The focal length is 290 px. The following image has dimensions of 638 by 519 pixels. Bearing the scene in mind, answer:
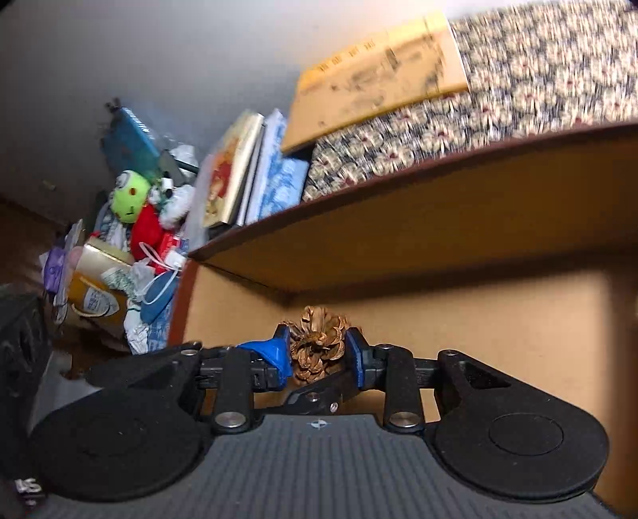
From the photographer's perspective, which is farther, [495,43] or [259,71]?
[259,71]

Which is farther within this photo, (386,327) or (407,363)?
(386,327)

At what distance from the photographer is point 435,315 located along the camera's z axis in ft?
0.597

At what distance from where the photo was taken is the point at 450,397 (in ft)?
0.224

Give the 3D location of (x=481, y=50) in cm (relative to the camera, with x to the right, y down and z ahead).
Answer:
(17.5, -22.7, 22.7)

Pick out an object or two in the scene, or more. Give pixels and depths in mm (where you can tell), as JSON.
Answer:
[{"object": "green-headed plush toy", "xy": [132, 204], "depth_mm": 563}, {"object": "brown pine cone", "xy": [317, 345]}]

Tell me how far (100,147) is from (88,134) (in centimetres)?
6.1

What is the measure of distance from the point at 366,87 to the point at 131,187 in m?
0.534

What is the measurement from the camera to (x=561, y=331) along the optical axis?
0.126 metres

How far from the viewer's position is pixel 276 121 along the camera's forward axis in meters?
0.452

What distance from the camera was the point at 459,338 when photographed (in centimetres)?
16.7

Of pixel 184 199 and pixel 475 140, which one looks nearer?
pixel 475 140

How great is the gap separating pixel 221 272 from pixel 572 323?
9.49 inches

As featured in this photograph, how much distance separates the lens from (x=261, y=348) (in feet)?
0.346

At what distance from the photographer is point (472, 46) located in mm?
238

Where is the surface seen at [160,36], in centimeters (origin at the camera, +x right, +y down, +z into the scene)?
(-27.8, -38.8, 34.8)

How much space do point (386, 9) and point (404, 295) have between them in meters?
0.376

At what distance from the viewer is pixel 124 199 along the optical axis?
55.8cm
